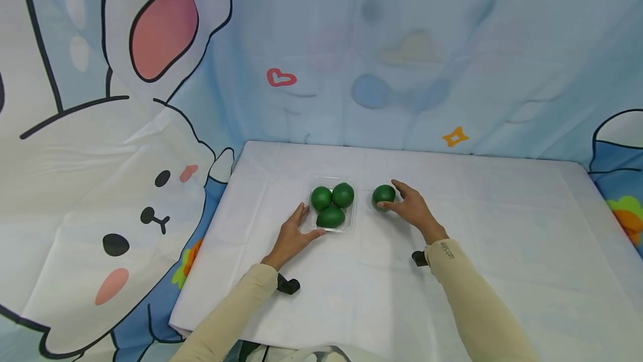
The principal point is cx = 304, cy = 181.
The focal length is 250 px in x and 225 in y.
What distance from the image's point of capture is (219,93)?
0.60m

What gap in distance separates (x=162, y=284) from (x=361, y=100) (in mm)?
637

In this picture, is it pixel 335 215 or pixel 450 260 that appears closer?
pixel 450 260

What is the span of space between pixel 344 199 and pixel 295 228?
0.15m

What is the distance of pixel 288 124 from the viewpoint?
2.437 ft

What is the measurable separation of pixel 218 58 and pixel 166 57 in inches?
6.11

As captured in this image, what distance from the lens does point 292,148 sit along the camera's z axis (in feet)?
2.69

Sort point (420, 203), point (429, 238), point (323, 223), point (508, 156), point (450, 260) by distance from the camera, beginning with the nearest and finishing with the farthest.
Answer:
point (450, 260), point (429, 238), point (420, 203), point (323, 223), point (508, 156)

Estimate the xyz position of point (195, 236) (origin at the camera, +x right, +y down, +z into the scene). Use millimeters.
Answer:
(-262, 148, 593)

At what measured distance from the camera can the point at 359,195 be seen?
0.68 meters

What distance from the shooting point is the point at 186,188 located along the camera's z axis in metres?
0.56

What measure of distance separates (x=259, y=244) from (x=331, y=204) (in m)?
0.21

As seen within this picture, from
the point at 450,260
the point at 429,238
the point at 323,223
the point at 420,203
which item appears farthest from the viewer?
the point at 323,223

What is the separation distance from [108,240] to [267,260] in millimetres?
276

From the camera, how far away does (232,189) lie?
729 mm

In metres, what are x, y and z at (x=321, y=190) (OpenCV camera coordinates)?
(0.044, 0.027, 0.655)

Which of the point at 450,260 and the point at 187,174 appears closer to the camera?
the point at 450,260

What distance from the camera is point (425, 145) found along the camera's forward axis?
2.460ft

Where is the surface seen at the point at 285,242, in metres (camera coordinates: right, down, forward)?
(-0.040, 0.146, 0.528)

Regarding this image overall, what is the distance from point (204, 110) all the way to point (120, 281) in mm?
393

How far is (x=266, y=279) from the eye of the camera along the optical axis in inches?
18.66

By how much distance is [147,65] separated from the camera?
39.6cm

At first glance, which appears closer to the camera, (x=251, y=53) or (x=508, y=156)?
(x=251, y=53)
